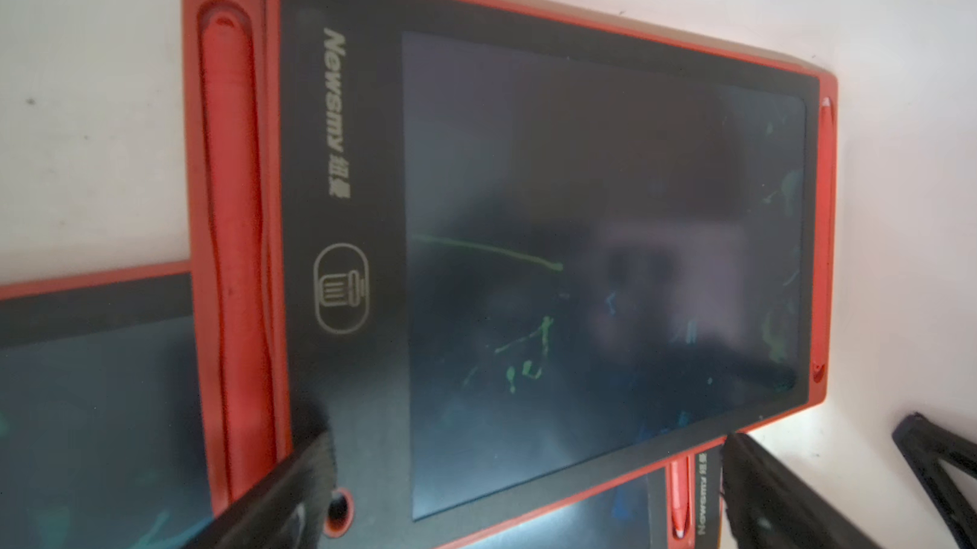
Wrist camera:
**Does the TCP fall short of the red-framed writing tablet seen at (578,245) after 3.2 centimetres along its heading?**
yes

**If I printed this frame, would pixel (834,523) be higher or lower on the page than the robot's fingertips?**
In the frame, pixel (834,523) appears lower than the robot's fingertips.

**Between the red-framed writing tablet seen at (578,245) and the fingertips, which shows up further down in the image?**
The fingertips are further down in the image.

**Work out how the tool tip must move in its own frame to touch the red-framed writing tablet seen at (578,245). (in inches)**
Move 0.6 inches to the right, 1.0 inches up and 1.9 inches forward.

